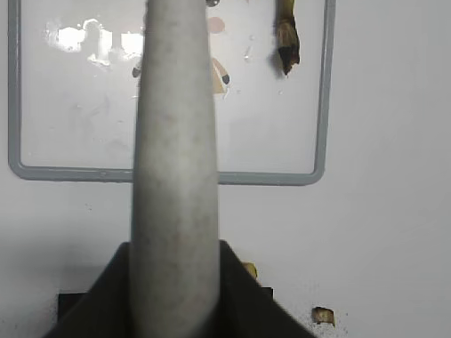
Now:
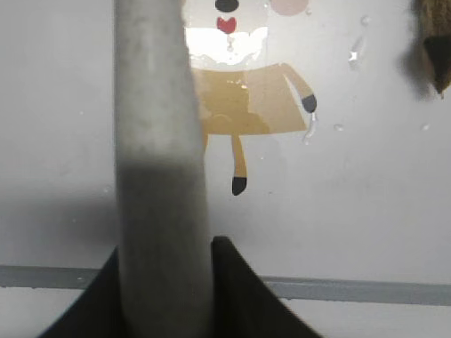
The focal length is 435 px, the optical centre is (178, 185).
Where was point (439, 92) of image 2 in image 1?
[286, 74]
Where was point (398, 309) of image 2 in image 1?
[271, 189]
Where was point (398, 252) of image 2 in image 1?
[269, 157]
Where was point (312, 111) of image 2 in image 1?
[227, 83]
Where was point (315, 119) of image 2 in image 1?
[228, 87]
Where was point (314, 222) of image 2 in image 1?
[229, 142]
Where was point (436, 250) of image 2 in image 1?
[287, 155]
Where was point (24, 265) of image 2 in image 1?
[68, 168]
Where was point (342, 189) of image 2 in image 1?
[242, 124]
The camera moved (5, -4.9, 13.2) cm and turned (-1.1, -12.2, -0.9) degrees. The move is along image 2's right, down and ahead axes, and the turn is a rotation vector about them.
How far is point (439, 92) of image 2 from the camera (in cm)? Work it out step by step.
Match in image 1: (286, 74)
Lens distortion: small
Without the rotation = (286, 74) rotated by (1.1, 12.2, 0.9) degrees = (394, 58)
Parallax in x = 394 - 439 = -45 px
Pixels from centre = 394 - 178 = 216 px
Depth = (focal length · move right - pixels from centre · move ahead) / parallax = (435 · 5 - 216 · 13.2) / (-45) = (2175 - 2851.2) / (-45) = -676.2 / (-45) = 15.0 cm
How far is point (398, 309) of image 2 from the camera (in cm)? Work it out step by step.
Match in image 1: (271, 189)
Lens distortion: small
Without the rotation = (271, 189) rotated by (1.1, 12.2, 0.9) degrees = (374, 183)
Parallax in y = 183 - 309 = -126 px
Pixels from centre = 183 - 185 = -2 px
Depth = (focal length · move down - pixels from centre · move ahead) / parallax = (435 · (-4.9) - (-2) · 13.2) / (-126) = (-2131.5 - (-26.4)) / (-126) = -2105.1 / (-126) = 16.7 cm
